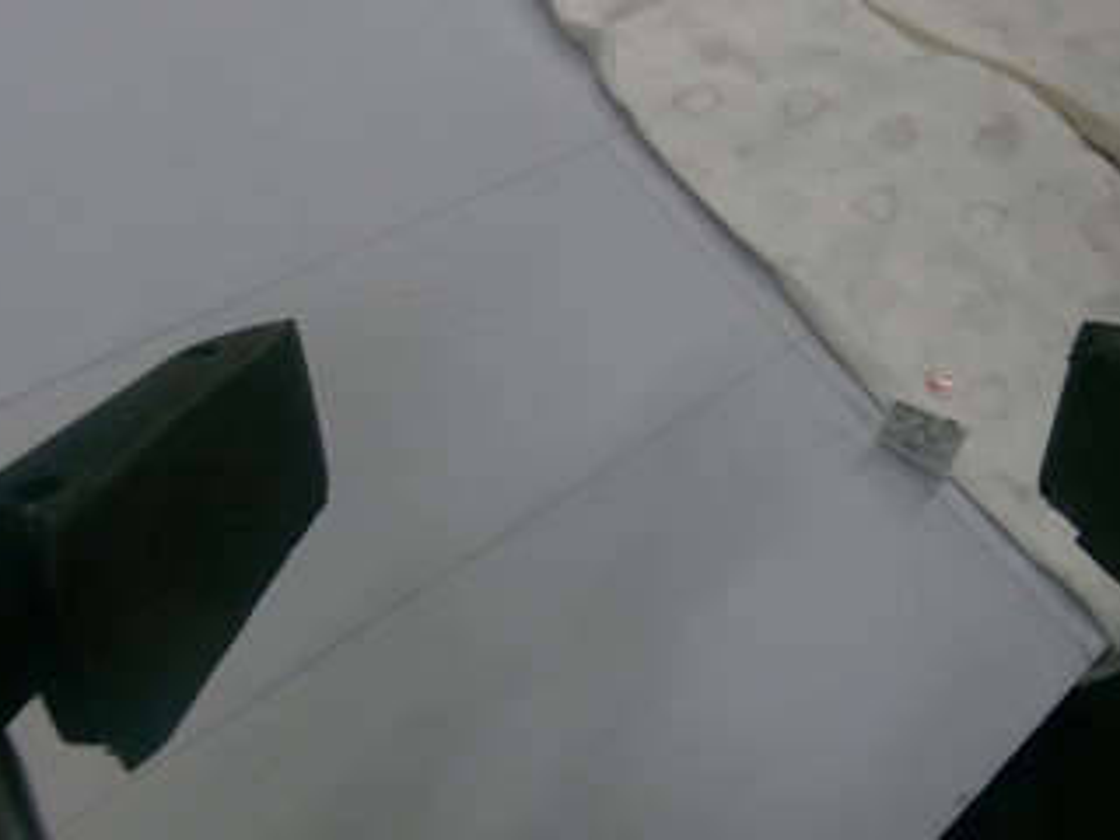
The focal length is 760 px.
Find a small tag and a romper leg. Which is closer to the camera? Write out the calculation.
Small tag: pixel (922, 432), depth ≈ 18.9 cm
Romper leg: pixel (922, 225), depth ≈ 23.8 cm
Depths: 18.9 < 23.8
Answer: small tag
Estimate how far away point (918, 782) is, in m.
0.16
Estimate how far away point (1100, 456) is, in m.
0.08
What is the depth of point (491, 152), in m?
0.23
